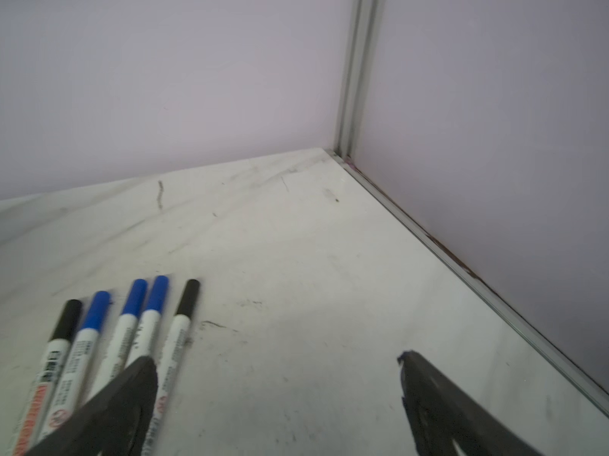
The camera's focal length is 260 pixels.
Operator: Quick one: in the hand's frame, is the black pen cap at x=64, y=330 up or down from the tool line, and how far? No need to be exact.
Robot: The gripper should go 0.07 meters down.
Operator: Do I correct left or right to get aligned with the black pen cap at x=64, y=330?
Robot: From what I can see, left.
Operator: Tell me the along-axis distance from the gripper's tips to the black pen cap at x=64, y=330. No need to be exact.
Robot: Roughly 0.08 meters ahead of the tips.
